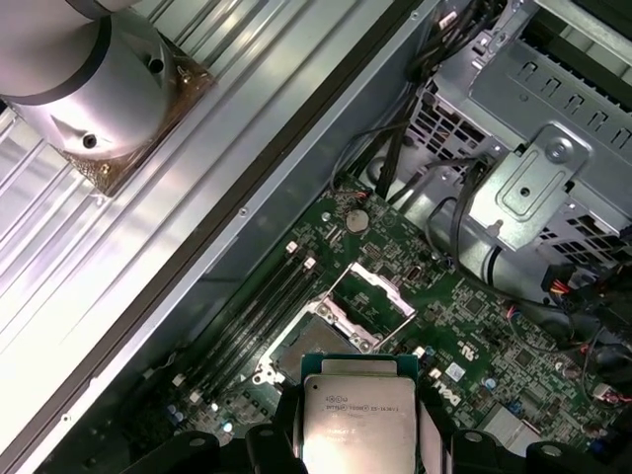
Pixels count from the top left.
camera-to-cpu cover at (x=373, y=295) distance = 33.8 centimeters
pixel (x=517, y=303) z distance from camera = 32.5 centimeters
pixel (x=502, y=427) camera distance = 31.2 centimeters
pixel (x=222, y=56) z-depth = 39.2 centimeters
pixel (x=17, y=150) depth = 39.7 centimeters
